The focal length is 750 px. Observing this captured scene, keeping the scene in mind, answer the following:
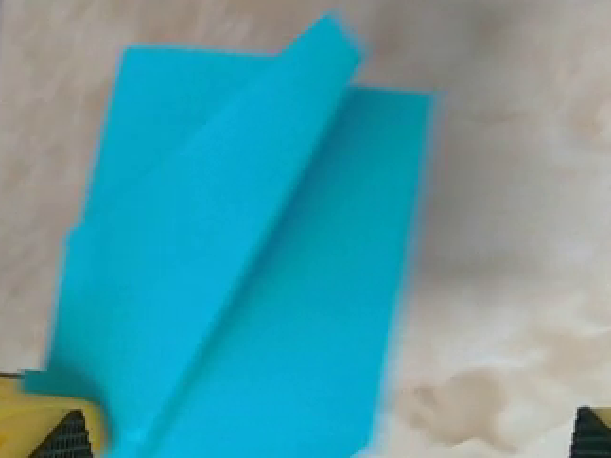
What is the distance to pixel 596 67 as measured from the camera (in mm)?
234

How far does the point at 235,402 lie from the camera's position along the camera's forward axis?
0.205 m

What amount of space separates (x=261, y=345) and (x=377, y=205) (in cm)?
4.9

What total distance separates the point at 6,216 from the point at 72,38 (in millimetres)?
169

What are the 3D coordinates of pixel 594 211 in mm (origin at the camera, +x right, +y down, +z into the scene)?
(92, -6, 235)

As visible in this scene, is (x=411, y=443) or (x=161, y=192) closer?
(x=161, y=192)

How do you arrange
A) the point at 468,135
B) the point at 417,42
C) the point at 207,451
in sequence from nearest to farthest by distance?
1. the point at 207,451
2. the point at 468,135
3. the point at 417,42

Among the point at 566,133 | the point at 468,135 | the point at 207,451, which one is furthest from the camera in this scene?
the point at 468,135

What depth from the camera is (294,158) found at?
0.198 metres

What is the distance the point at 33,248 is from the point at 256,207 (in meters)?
0.422

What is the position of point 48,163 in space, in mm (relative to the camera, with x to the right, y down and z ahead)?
(-193, -50, 562)

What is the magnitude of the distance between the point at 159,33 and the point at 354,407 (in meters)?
0.312

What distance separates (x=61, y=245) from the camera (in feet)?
1.758

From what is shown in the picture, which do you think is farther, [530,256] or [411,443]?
[411,443]

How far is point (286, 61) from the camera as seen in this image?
0.199m

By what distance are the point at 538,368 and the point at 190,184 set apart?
13.1 cm

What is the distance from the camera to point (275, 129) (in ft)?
0.653

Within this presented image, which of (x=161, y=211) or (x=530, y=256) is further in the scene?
(x=530, y=256)

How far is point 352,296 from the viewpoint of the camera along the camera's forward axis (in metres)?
0.203

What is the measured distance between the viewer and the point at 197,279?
204 mm

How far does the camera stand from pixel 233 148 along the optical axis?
202 mm

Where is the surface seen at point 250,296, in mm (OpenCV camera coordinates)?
(-15, 18, 204)

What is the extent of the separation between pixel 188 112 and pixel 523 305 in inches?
5.09
